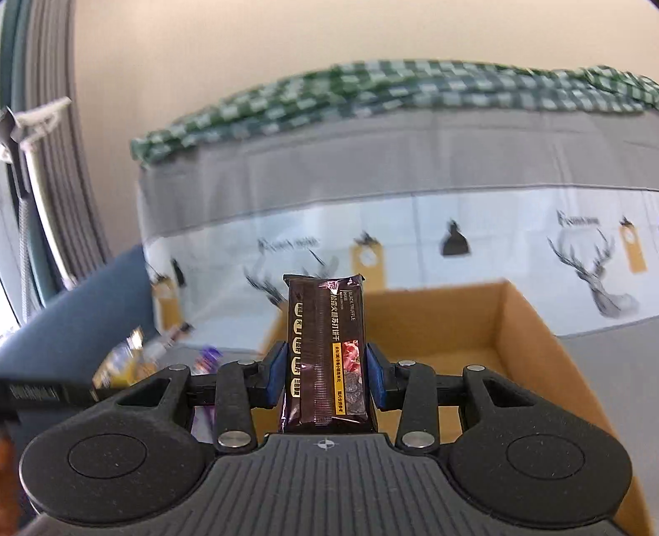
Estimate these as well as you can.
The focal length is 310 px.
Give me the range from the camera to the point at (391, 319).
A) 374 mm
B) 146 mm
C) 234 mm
A

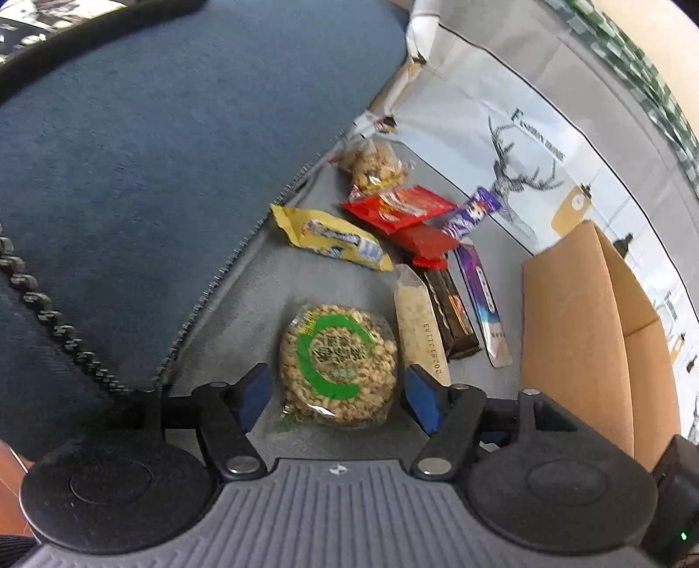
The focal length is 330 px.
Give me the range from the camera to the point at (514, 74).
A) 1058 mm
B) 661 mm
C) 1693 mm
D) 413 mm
D

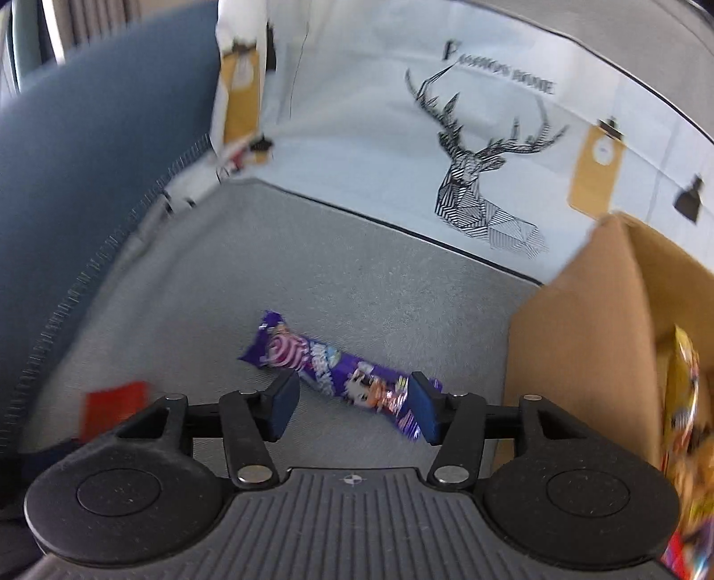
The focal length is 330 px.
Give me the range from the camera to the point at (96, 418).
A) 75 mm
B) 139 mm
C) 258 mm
B

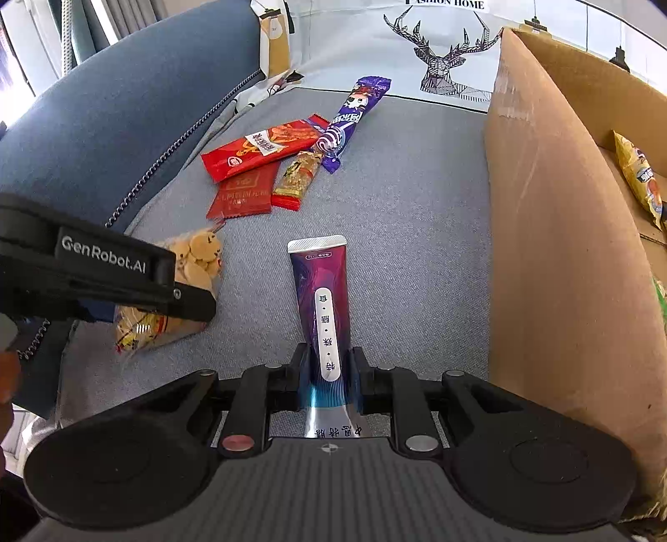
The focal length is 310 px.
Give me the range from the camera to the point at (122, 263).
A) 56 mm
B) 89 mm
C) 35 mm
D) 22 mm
B

